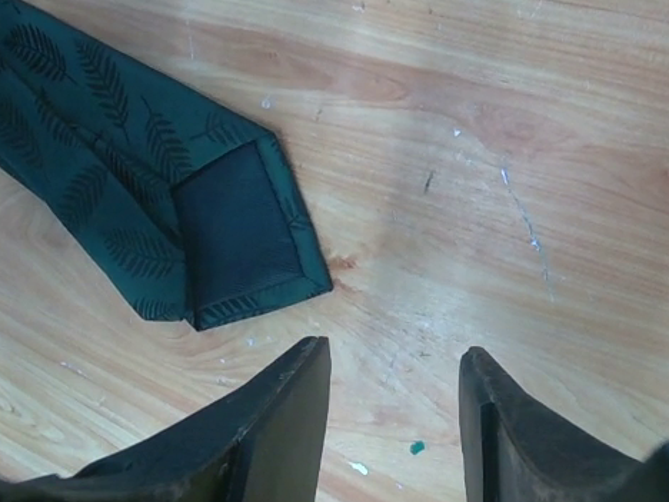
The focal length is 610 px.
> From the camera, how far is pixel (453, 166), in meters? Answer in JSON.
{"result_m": 0.183}
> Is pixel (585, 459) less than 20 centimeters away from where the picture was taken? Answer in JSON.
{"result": true}
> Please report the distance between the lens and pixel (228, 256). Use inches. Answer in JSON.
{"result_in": 8.8}
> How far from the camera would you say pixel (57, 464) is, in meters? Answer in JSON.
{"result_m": 0.300}
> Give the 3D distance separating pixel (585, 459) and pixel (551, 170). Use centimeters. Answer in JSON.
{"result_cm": 11.3}
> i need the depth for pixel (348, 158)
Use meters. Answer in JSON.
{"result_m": 0.201}
